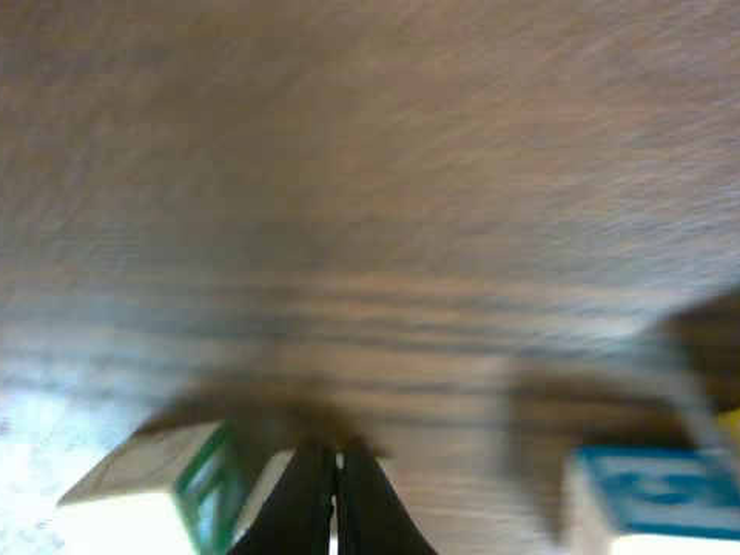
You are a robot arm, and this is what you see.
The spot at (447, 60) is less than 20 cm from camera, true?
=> Yes.
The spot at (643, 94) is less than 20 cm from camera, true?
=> Yes.
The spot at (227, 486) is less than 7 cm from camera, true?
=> No.
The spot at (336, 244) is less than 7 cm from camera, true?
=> No.
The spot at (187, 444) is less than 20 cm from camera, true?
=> Yes.
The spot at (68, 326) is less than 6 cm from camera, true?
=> No.
